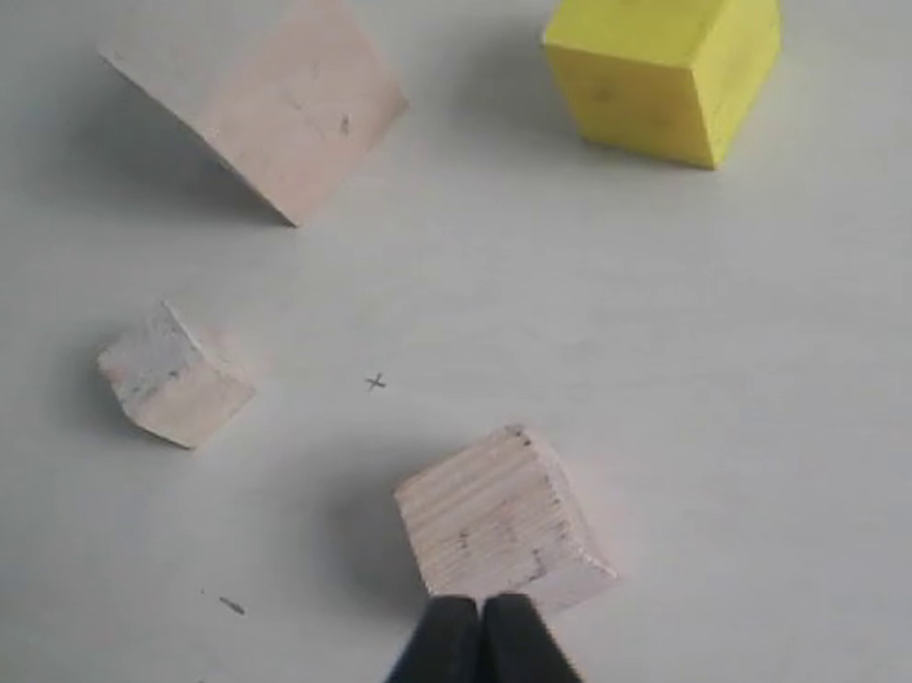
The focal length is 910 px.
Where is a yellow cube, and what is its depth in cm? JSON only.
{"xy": [660, 78], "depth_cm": 31.8}
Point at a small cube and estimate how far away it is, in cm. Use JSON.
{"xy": [177, 385], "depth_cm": 37.3}
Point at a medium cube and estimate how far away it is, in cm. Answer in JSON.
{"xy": [288, 91], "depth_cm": 38.1}
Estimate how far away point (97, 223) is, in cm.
48.7
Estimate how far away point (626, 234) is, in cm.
36.3
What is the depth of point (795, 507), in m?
0.303
